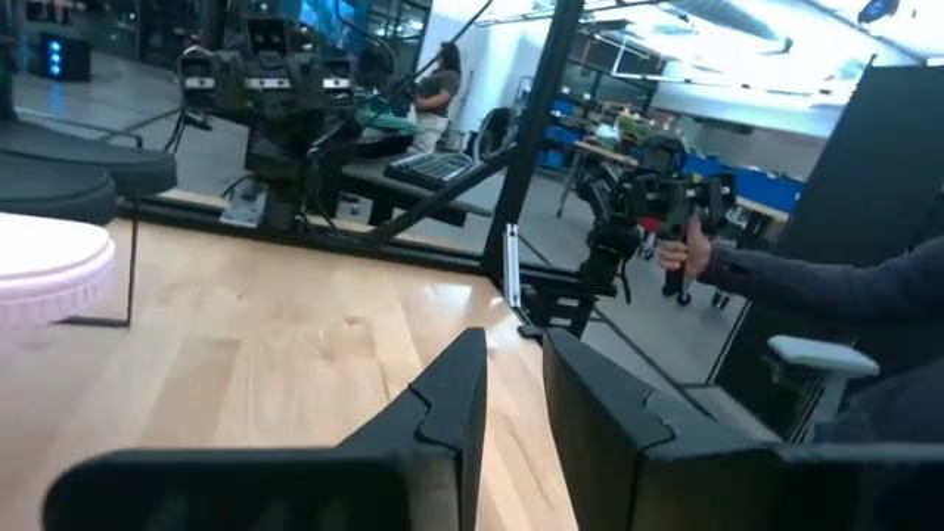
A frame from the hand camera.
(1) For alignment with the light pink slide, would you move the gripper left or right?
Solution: Left
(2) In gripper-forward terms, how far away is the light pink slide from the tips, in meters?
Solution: 0.092 metres
